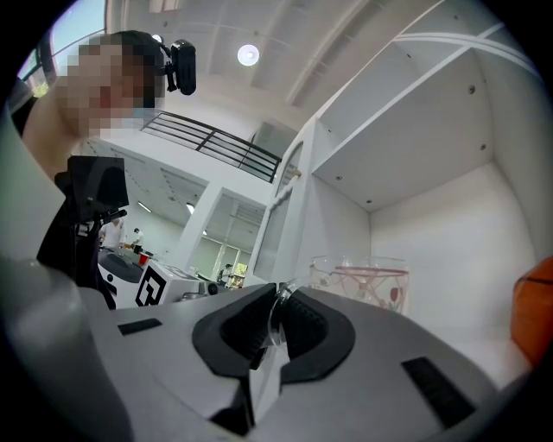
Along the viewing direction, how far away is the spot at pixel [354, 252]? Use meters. 0.286 m.
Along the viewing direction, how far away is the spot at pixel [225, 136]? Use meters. 2.409 m.
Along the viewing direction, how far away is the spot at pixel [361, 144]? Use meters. 0.197 m.
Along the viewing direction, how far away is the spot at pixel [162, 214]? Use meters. 4.916 m.
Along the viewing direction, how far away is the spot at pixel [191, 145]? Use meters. 2.056 m.
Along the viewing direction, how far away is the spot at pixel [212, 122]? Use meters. 2.402 m.
